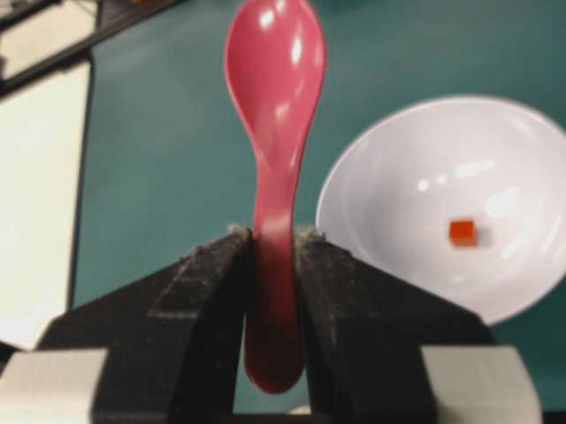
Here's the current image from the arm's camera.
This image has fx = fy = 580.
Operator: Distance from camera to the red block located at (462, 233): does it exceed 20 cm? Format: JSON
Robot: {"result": true}
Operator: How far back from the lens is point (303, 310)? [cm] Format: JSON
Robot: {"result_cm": 12.6}
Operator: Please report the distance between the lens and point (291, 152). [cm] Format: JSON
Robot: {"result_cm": 15.8}
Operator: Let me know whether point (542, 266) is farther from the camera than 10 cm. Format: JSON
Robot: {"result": true}
